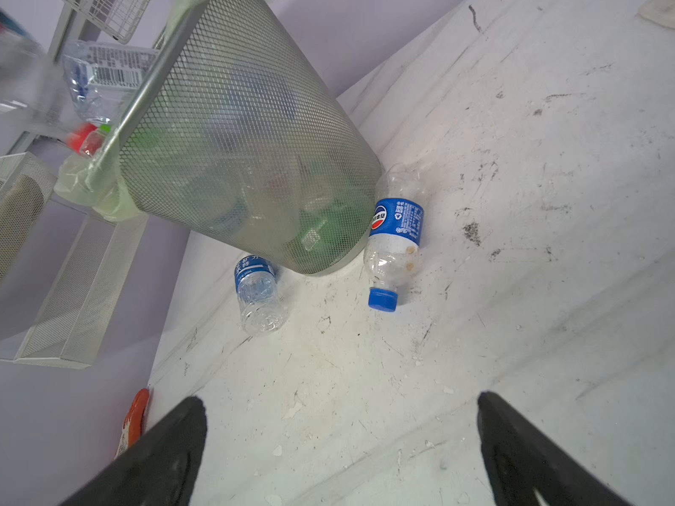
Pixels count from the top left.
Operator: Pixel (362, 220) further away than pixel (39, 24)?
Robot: No.
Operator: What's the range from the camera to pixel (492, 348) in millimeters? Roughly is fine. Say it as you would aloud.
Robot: Two hundred fifty-seven millimetres.
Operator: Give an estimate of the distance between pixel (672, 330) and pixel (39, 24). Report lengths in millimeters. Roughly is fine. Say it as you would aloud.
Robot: Nine hundred thirty-one millimetres.
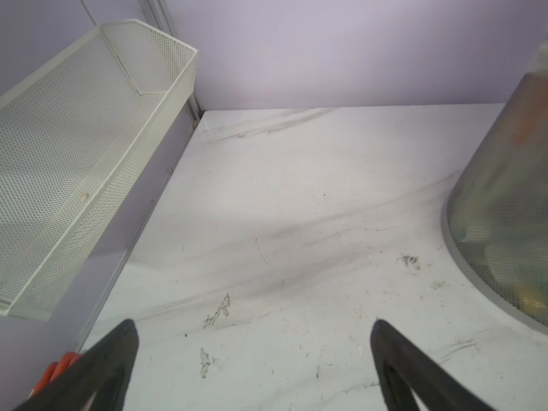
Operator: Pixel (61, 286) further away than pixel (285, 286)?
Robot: No.
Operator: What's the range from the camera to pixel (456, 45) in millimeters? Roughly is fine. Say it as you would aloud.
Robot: Four hundred eleven millimetres.
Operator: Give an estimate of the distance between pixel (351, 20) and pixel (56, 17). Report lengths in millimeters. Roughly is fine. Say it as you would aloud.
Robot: Four hundred thirty millimetres.
